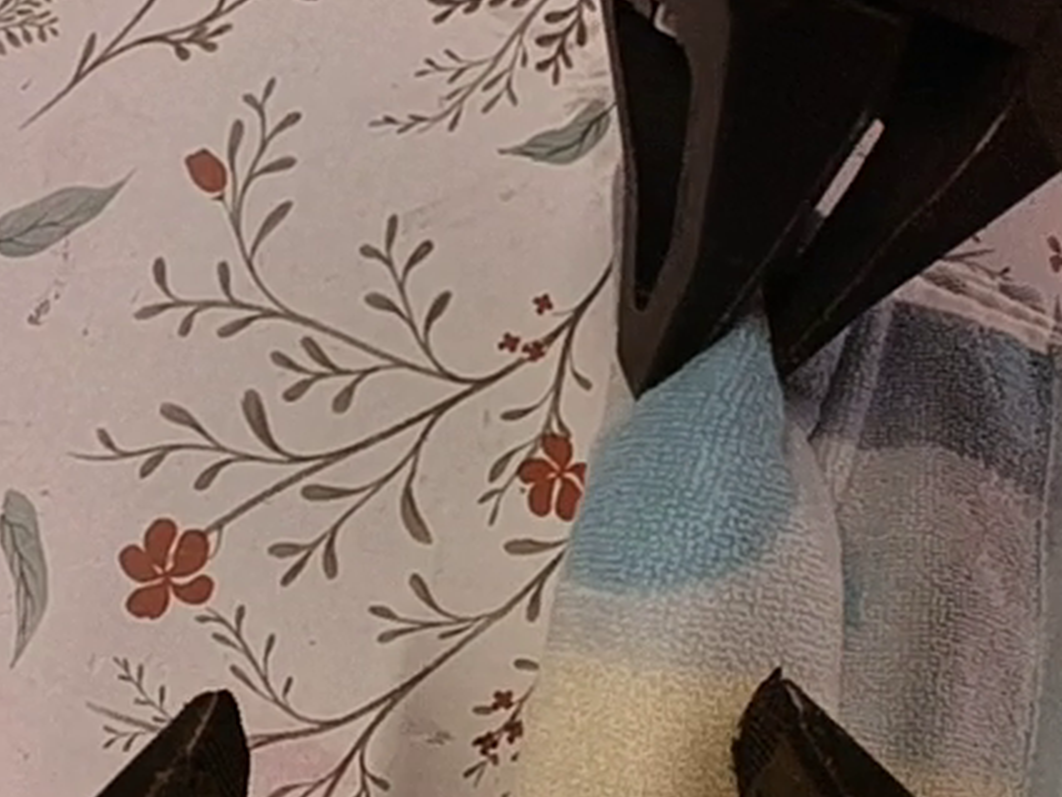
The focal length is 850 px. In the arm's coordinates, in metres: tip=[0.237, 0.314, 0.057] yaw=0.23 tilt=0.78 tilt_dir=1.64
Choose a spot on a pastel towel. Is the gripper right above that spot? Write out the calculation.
Pastel towel: pixel (860, 528)
Where the gripper would land: (448, 685)
Gap right in the image ≈ 0.076 m
Gap up in the image ≈ 0.024 m
Image right, in the arm's axes = (cos(yaw), sin(yaw)) = (cos(0.23), sin(0.23)) = (0.974, 0.228)
Image up, in the arm's axes = (-sin(yaw), cos(yaw)) = (-0.228, 0.974)
Move = gap right × image right + gap up × image up = 0.076 × (0.974, 0.228) + 0.024 × (-0.228, 0.974) = (0.069, 0.041) m
Target = tip + move = (0.237, 0.314) + (0.069, 0.041) = (0.306, 0.355) m
Distance to move = √(0.069² + 0.041²) = 0.080 m
Lined up (within 0.02 m)? 0.080 ≥ 0.02, so no
